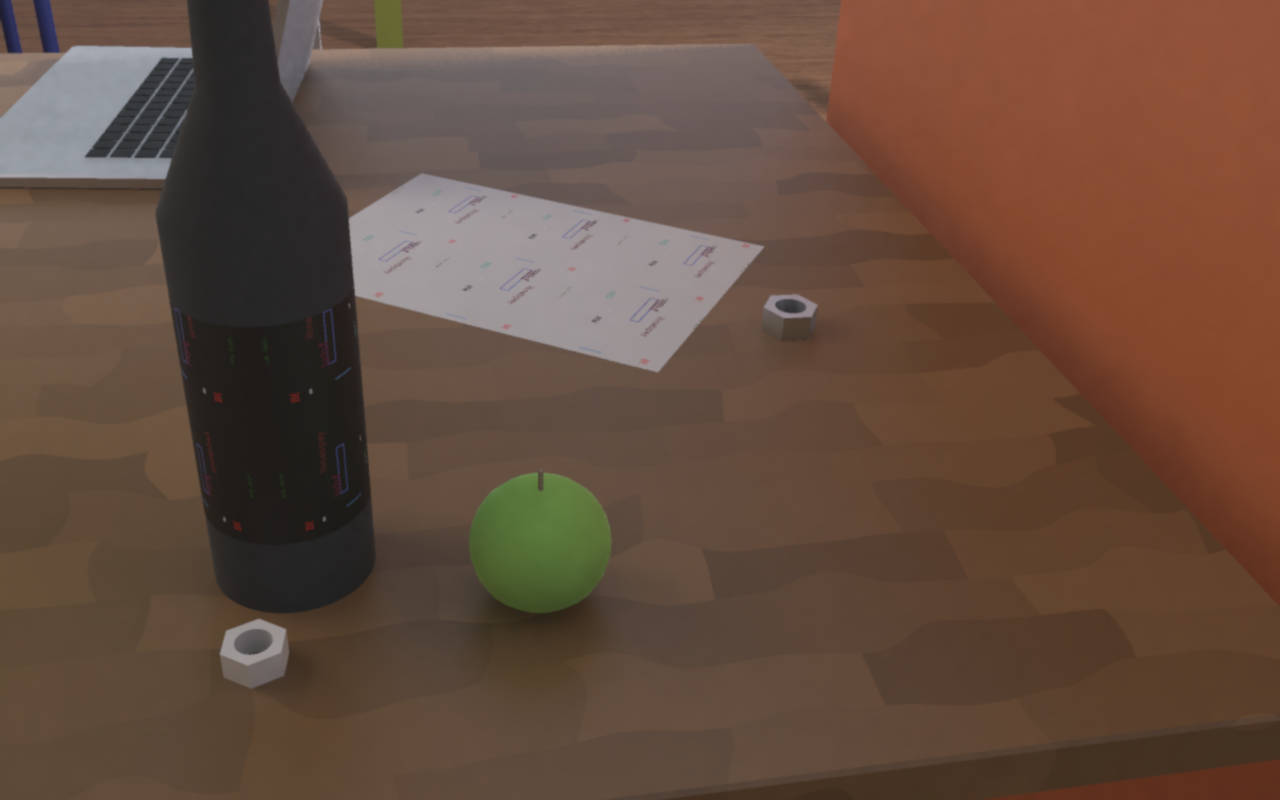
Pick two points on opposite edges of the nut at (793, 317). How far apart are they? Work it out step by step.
Physical size ≈ 3.4 cm
Edges: (763, 315), (815, 320)
Size in the image = sqrt((815 - 763)^2 + (320 - 315)^2) = 52 px
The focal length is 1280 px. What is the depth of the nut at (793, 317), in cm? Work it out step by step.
Depth = focal length * physical size / size in the image = 1280 * 3.4 / 52 = 83.7 cm
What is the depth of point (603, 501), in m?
0.676
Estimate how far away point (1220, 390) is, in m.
0.819
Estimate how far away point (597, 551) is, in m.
0.576
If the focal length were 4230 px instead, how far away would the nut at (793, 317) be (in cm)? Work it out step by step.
Depth = focal length * physical size / size in the image = 4230 * 3.4 / 52 = 276.6 cm
